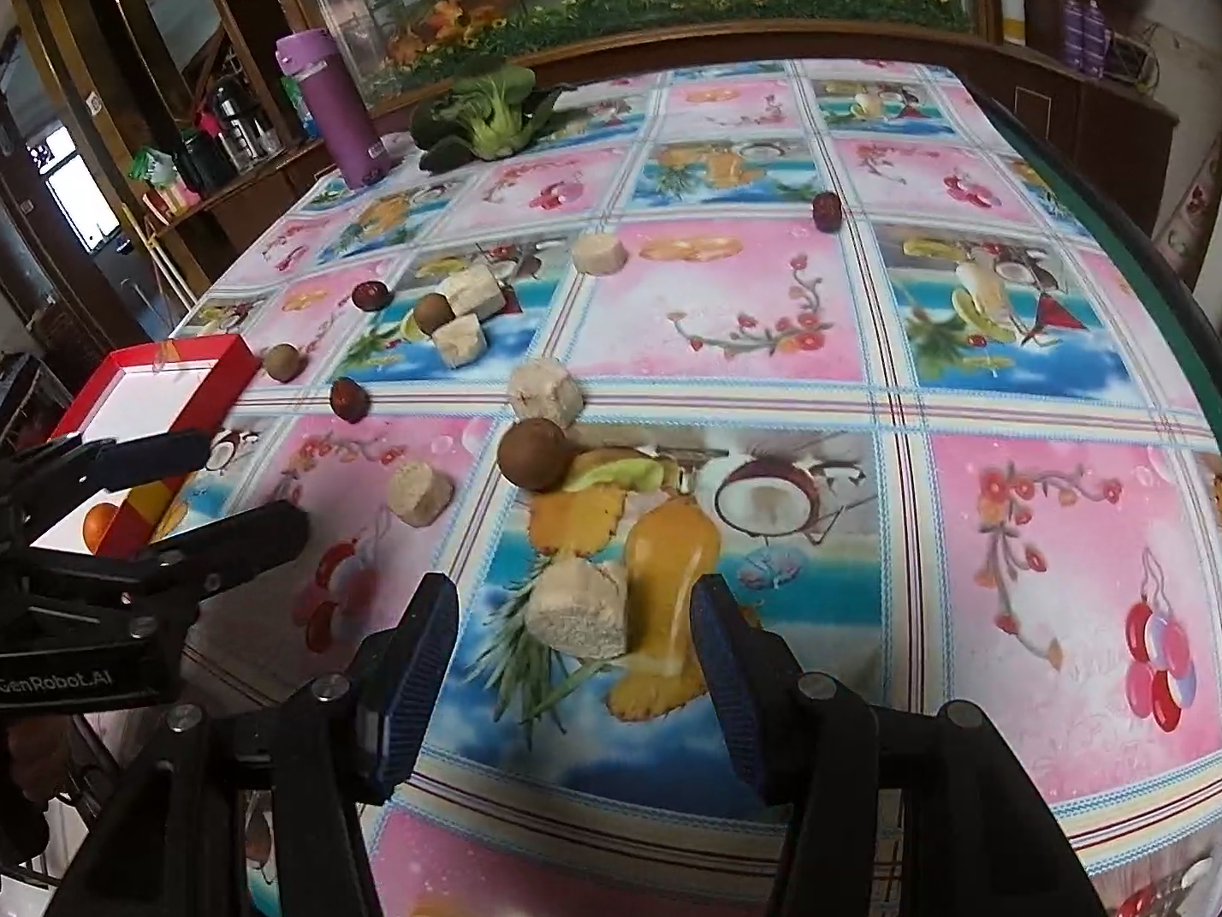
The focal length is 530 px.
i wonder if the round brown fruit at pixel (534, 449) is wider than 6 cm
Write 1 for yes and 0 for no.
0
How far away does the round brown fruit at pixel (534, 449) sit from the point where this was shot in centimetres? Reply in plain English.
Roughly 17.2 cm from the viewpoint.
